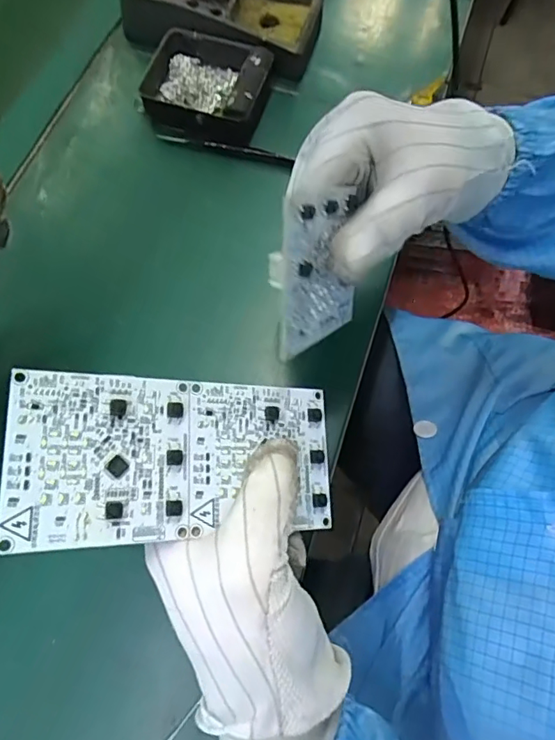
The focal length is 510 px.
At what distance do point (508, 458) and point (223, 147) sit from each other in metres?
0.311

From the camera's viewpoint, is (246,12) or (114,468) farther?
(246,12)

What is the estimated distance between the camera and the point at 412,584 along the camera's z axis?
1.225 feet

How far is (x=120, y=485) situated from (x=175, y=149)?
0.310m

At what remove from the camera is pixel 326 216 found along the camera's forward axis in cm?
22.5

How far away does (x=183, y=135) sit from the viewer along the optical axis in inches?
16.05

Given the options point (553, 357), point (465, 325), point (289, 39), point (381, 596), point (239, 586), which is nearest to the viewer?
point (239, 586)

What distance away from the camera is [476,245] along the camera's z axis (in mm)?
339

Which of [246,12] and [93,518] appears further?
[246,12]

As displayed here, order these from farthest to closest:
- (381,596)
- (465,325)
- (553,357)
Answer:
(465,325) → (553,357) → (381,596)

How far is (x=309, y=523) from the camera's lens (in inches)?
9.44

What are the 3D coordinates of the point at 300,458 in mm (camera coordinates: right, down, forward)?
(11, 43, 246)

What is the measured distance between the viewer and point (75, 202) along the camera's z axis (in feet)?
1.323

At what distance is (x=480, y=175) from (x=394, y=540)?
271 millimetres

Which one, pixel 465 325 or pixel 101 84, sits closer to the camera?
pixel 101 84

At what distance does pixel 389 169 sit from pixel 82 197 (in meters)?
0.273

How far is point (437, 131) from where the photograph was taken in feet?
0.781

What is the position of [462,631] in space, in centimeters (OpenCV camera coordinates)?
(8.2, 11.5, 22.9)

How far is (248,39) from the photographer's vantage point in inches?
16.40

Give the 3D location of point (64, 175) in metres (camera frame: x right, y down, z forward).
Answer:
(-0.172, -0.158, 0.408)

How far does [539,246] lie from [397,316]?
0.833ft

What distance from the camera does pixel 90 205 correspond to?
15.90 inches

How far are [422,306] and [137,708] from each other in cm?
99.6
